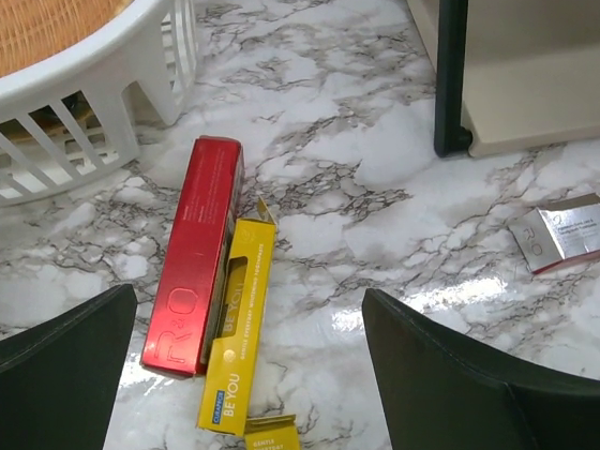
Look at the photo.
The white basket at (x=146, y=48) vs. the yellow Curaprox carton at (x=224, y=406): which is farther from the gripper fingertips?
The white basket.
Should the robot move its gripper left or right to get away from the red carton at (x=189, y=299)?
Right.
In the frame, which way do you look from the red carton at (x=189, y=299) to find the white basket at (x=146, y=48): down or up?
Up.
